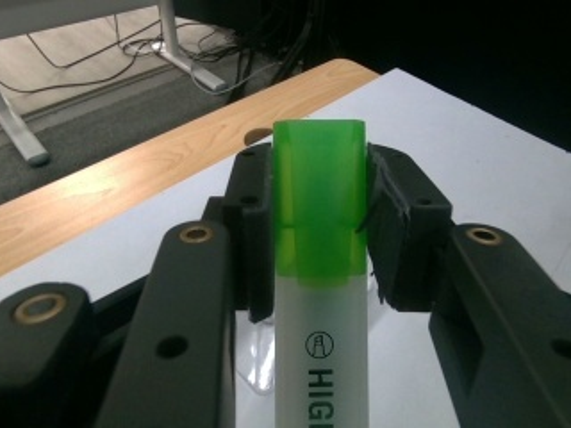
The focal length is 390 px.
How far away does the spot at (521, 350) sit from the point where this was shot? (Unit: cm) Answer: The depth is 5.3 centimetres.
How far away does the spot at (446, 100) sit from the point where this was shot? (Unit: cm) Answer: The depth is 51.9 centimetres.
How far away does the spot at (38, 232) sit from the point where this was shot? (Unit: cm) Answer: The depth is 34.6 centimetres.
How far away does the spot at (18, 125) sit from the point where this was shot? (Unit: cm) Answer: The depth is 137.3 centimetres.
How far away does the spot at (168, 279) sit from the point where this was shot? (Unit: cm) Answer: The depth is 6.6 centimetres.
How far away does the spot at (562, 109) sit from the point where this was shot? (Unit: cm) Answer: The depth is 98.8 centimetres.
